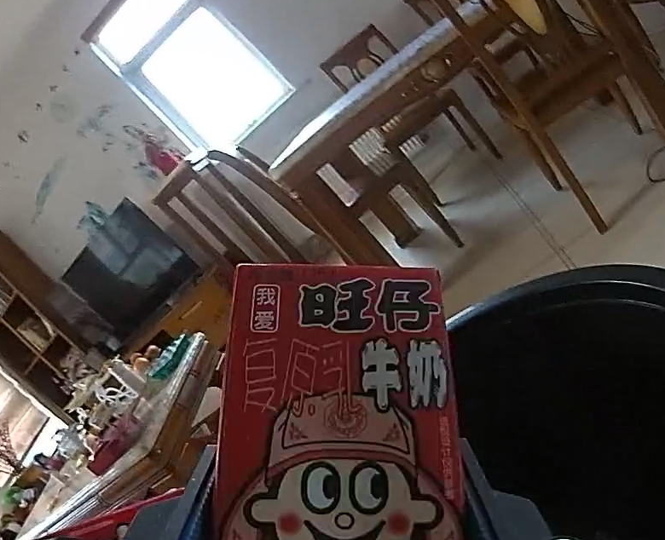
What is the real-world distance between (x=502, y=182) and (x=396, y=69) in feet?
2.79

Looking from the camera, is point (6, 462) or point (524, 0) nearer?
point (524, 0)

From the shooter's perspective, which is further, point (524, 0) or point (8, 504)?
point (8, 504)

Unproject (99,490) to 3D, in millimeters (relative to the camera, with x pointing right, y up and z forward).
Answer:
(-916, -833, 1771)

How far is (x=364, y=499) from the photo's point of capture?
92 millimetres

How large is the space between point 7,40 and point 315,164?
2805mm

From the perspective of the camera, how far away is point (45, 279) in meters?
3.96

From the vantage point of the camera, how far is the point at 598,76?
1.37 meters

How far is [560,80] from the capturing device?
1.40 m

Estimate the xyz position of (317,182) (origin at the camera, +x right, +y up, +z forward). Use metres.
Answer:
(-0.054, 0.316, 1.884)

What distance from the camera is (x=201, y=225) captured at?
3454 millimetres

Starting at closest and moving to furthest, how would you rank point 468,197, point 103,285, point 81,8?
point 468,197 < point 81,8 < point 103,285

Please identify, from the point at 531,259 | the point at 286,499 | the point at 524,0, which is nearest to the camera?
the point at 286,499

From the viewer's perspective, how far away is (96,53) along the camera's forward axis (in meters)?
3.20

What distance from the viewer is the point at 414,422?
0.10 m

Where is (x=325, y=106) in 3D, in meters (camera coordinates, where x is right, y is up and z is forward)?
(-0.047, 1.044, 3.229)

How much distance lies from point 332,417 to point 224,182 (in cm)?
329.7

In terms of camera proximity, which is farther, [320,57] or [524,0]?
[320,57]

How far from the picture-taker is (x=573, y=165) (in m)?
1.96

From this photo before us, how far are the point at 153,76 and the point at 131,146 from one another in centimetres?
52.8

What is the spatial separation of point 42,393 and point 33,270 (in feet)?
3.63

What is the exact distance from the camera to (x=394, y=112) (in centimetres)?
173.5

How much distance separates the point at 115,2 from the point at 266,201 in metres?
1.79
